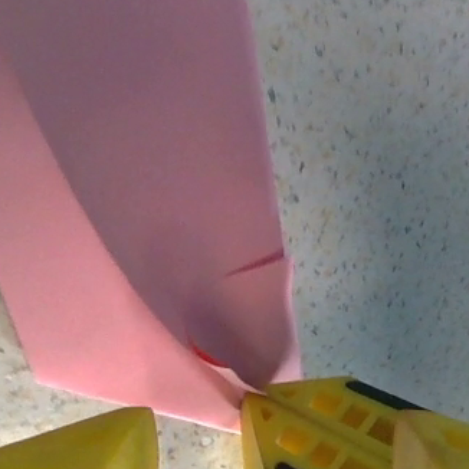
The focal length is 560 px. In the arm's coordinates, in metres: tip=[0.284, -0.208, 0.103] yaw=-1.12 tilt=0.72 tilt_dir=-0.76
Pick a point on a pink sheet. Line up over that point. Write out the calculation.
Pink sheet: pixel (91, 91)
Where the gripper would land: (71, 291)
Error right in the picture ~ 0.010 m
Error up in the picture ~ 0.057 m
Picture right, in the arm's axes = (cos(yaw), sin(yaw)) = (cos(-1.12), sin(-1.12)) = (0.436, -0.900)
Picture up, in the arm's axes = (-sin(yaw), cos(yaw)) = (0.900, 0.436)
Move = error right * picture right + error up * picture up = 0.010 * (0.436, -0.900) + 0.057 * (0.900, 0.436) = (0.056, 0.016) m
Target = tip + move = (0.284, -0.208) + (0.056, 0.016) = (0.340, -0.192) m
Distance to move = sqrt(0.056**2 + 0.016**2) = 0.058 m
Lined up to begin with (within 0.02 m)? 0.058 >= 0.02, so no
